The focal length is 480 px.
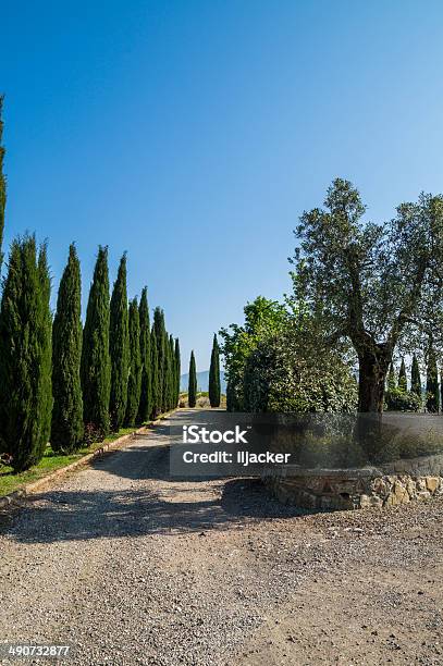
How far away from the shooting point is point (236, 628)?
3.76m

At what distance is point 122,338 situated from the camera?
60.3ft

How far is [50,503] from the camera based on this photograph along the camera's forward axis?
7.88m

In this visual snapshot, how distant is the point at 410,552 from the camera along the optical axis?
214 inches

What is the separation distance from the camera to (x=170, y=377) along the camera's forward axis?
35.2 meters

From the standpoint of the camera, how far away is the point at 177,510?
25.0 feet

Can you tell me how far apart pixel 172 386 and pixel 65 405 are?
2480 cm

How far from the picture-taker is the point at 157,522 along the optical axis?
22.7 feet

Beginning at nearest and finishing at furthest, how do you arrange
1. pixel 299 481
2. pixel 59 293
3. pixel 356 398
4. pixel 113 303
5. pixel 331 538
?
pixel 331 538, pixel 299 481, pixel 356 398, pixel 59 293, pixel 113 303

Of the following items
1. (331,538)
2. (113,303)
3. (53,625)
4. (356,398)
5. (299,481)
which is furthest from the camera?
(113,303)

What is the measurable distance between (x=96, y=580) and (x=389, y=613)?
109 inches

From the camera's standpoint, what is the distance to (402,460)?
7711mm

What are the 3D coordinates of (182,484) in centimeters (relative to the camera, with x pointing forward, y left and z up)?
(959, 79, -305)

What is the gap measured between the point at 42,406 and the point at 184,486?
3.40 m

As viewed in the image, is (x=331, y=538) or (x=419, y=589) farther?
(x=331, y=538)

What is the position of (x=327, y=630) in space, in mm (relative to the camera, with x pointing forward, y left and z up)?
(3668, -812, -2290)

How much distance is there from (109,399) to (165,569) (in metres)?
11.7

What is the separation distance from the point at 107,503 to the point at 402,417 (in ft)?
20.8

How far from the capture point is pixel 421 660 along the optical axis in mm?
3248

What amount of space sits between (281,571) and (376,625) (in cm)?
141

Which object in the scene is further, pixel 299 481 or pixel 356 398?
pixel 356 398

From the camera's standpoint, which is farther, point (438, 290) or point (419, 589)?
point (438, 290)

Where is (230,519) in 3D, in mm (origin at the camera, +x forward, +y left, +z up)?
(7113, -130, -2784)
